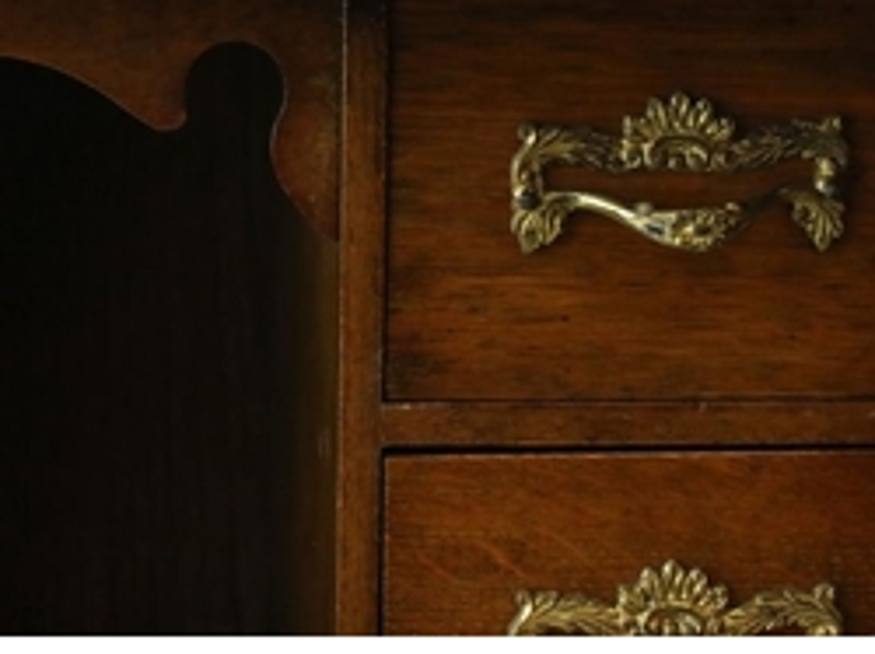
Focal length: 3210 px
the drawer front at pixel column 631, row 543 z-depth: 0.937 metres.
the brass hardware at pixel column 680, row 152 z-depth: 0.917 metres.
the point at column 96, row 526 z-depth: 1.210 metres.
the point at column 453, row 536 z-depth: 0.935 metres.
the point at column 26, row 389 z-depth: 1.209 metres.
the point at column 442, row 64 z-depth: 0.917 metres.
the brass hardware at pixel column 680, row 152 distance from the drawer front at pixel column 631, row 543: 0.117 metres.
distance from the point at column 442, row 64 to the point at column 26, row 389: 0.338 metres.
